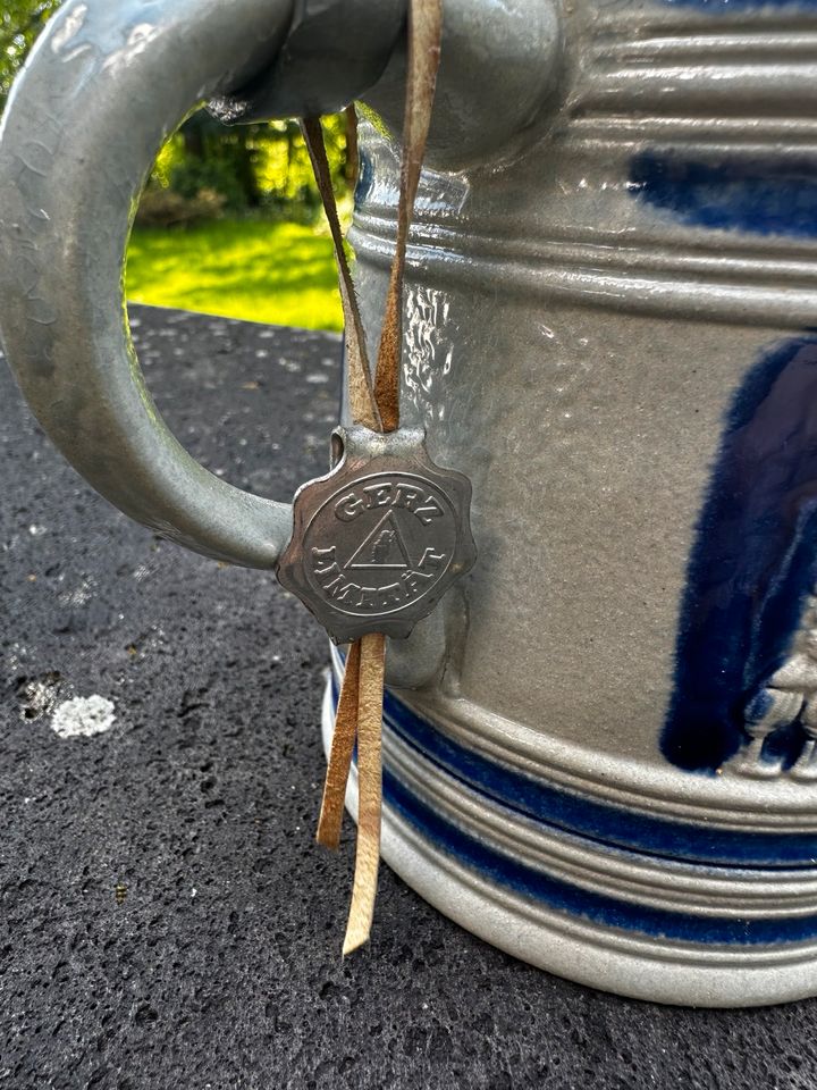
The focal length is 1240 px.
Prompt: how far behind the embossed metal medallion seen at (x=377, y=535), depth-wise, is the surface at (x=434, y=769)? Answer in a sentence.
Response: In this image, the surface at (x=434, y=769) is behind the embossed metal medallion seen at (x=377, y=535) by roughly 3.7 cm.

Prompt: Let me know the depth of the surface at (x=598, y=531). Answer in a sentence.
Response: In this image, the depth of the surface at (x=598, y=531) is roughly 17.9 cm.

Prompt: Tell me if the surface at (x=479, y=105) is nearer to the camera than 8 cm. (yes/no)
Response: no

